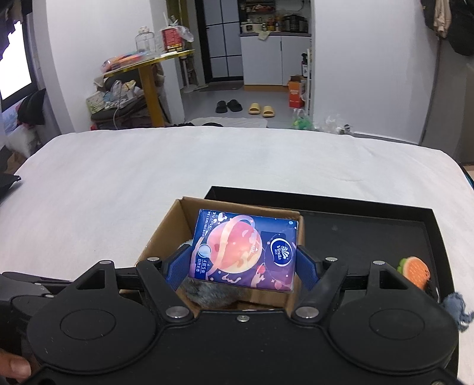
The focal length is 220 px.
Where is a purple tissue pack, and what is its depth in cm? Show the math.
Pixel: (251, 251)
Opposite edges: (192, 244), (295, 256)
Size in pixels = √((295 − 192)² + (256 − 244)²) = 104 px
Physical size ≈ 6.1 cm
Distance from the camera = focal length × physical size / size in pixels = 220 × 6.1 / 104 = 12.9 cm
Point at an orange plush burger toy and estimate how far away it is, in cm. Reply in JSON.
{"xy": [414, 269], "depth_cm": 22.0}
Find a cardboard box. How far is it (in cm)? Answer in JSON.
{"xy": [296, 84], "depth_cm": 184.1}
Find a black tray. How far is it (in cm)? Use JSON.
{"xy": [359, 233], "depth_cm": 31.3}
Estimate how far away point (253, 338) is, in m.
0.048
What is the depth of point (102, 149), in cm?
65.8
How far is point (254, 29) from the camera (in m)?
2.018
